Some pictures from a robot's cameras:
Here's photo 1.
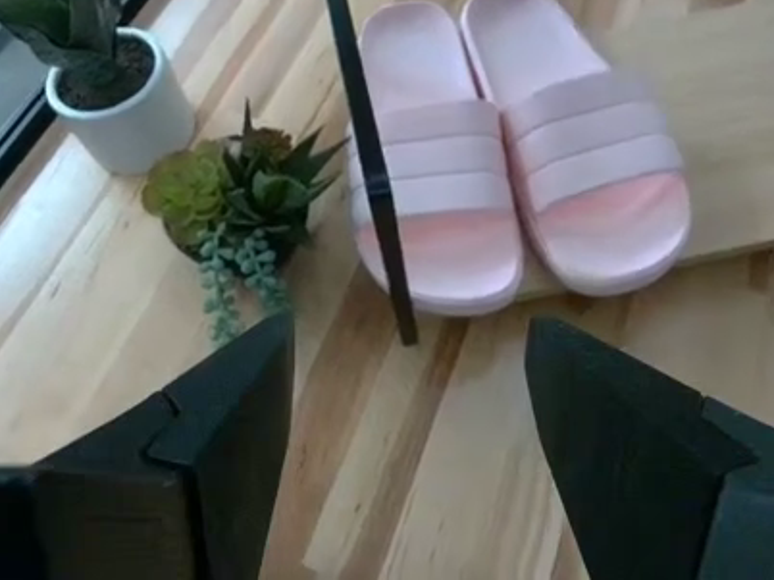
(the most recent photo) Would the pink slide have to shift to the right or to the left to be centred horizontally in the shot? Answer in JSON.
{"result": "left"}

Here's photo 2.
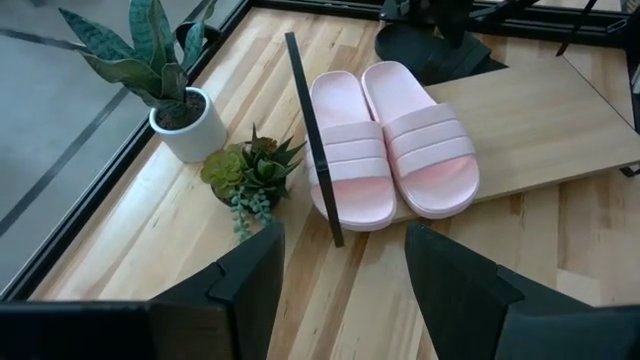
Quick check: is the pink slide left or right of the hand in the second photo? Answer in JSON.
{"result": "right"}

